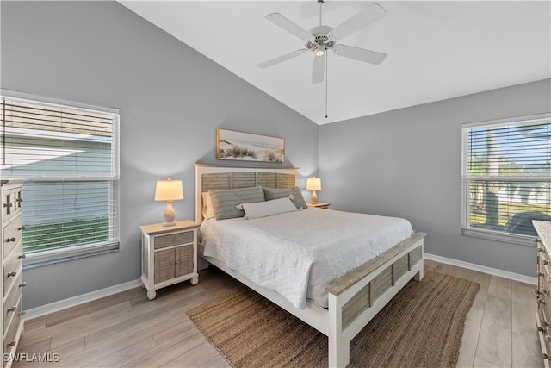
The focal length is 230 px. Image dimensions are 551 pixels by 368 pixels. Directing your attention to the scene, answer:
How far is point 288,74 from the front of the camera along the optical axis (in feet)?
11.3

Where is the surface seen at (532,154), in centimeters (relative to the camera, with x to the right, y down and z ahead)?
(317, -36, 286)

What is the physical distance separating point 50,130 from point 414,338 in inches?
148

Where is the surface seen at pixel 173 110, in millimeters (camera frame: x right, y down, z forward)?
(-1317, -944, 2990)

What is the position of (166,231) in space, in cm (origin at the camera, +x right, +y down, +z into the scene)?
(-119, 52, 253)

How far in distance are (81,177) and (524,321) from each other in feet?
14.6

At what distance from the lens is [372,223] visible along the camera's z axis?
2564 millimetres

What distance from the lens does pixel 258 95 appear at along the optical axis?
394cm

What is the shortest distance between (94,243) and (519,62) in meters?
5.04

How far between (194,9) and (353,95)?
2499mm

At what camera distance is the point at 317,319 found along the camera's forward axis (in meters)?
1.68

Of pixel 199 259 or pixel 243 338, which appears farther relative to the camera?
pixel 199 259

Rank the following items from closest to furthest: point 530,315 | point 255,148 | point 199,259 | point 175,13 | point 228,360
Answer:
point 228,360, point 530,315, point 175,13, point 199,259, point 255,148

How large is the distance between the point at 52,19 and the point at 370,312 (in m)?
3.92

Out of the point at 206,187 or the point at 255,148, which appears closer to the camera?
the point at 206,187

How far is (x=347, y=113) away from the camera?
14.3 ft

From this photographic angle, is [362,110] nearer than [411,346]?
No

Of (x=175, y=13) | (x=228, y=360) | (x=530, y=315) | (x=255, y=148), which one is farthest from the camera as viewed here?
(x=255, y=148)

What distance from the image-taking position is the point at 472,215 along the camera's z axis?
10.8 ft

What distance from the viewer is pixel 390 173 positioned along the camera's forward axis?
4.04 metres

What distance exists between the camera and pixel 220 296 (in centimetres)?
253

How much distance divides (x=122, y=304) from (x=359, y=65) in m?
3.85

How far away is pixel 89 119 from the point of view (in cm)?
246
